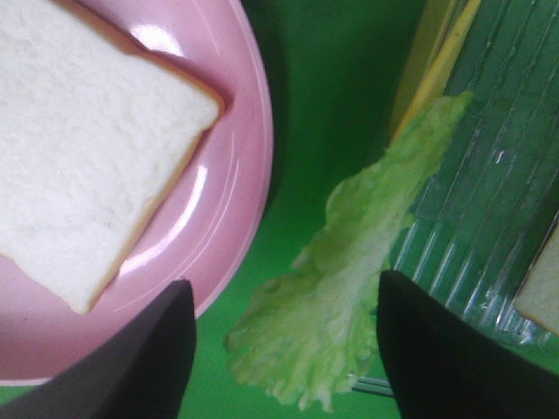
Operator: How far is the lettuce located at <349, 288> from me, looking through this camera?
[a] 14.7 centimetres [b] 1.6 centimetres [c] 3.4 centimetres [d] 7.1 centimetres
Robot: [a] 14.7 centimetres
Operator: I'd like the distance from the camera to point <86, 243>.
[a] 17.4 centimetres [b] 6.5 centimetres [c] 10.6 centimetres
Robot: [a] 17.4 centimetres
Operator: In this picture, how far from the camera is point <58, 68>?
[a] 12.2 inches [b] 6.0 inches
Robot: [b] 6.0 inches
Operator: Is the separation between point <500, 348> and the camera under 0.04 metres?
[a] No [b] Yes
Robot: [a] No
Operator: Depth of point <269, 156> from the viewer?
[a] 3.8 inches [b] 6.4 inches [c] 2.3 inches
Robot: [b] 6.4 inches
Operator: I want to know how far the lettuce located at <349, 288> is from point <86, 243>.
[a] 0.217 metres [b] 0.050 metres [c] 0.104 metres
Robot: [c] 0.104 metres
